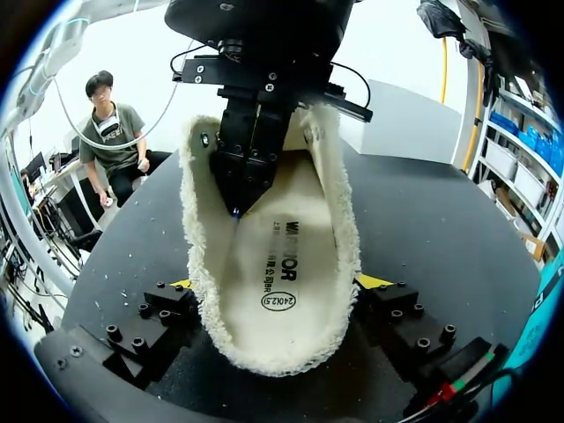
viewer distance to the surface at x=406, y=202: 0.194 meters.
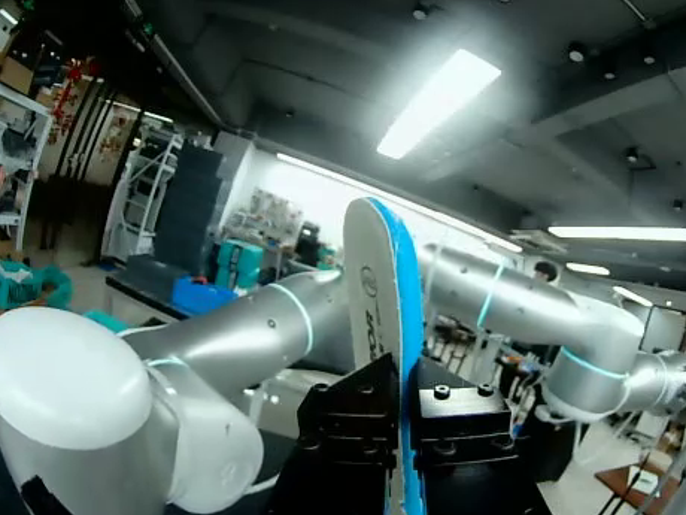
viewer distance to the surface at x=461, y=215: 4.402 meters.
